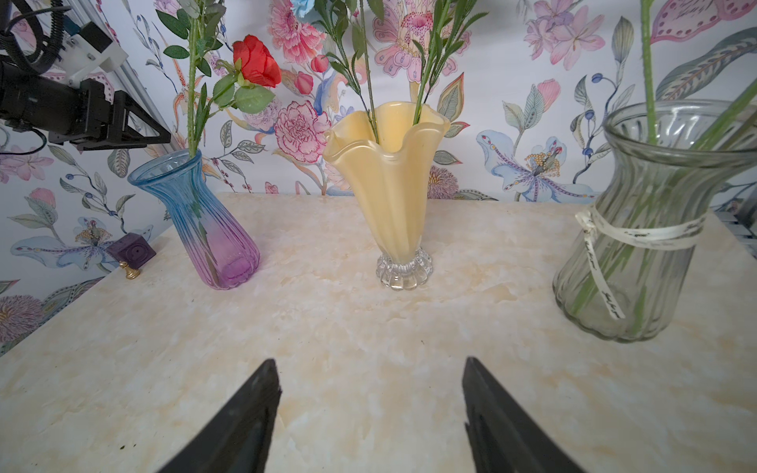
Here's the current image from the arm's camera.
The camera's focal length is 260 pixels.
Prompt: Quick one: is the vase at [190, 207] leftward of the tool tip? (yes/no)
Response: yes

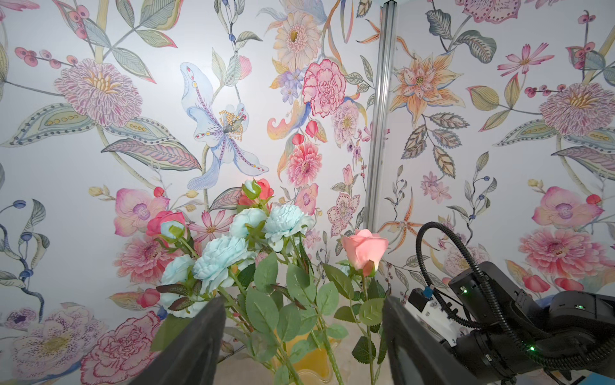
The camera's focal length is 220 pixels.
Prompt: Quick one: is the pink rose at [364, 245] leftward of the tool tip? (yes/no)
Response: no

